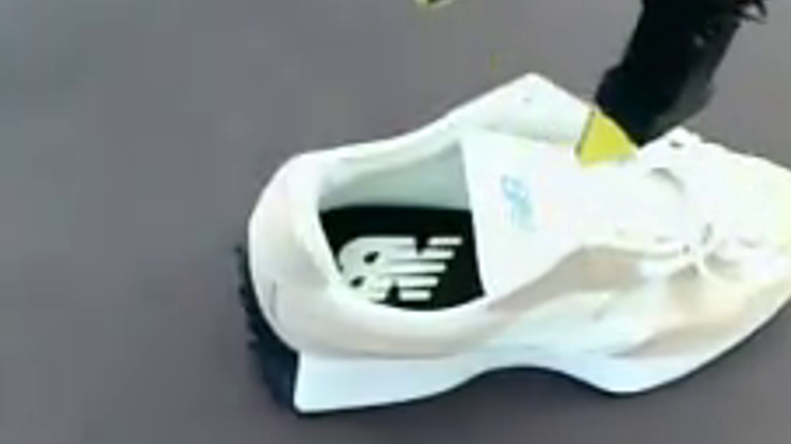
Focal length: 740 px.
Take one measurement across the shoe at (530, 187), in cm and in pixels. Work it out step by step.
True size ~ 12.6 cm
Endpoints: (523, 78), (542, 371)
Size in the image = sqrt((542 - 523)**2 + (371 - 78)**2) = 294 px
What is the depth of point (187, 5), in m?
0.421
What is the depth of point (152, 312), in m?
0.346
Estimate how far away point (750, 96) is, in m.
0.445
